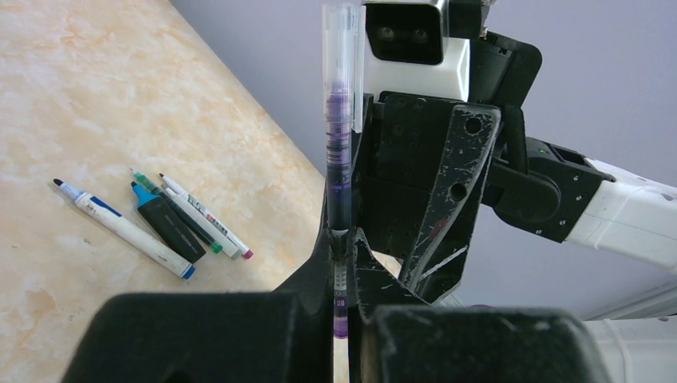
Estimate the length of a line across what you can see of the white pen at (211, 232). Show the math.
True size ≈ 10.6 cm
Edges: (165, 189), (239, 257)
Size in the image = sqrt((239 - 165)^2 + (257 - 189)^2) = 100 px
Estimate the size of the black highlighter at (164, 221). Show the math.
True size ≈ 9.8 cm
Edges: (131, 184), (198, 259)
Size in the image = sqrt((198 - 131)^2 + (259 - 184)^2) = 101 px
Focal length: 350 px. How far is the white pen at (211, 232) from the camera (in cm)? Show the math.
Depth = focal length * true size / size in the image = 350 * 10.6 / 100 = 37.1 cm
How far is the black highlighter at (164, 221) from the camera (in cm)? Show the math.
Depth = focal length * true size / size in the image = 350 * 9.8 / 101 = 34.0 cm
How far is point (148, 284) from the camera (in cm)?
30.2
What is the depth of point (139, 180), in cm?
35.3
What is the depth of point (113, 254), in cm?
29.6
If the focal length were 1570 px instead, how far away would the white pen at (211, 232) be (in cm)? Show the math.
Depth = focal length * true size / size in the image = 1570 * 10.6 / 100 = 166.4 cm
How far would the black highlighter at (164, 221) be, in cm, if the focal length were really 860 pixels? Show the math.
Depth = focal length * true size / size in the image = 860 * 9.8 / 101 = 83.4 cm
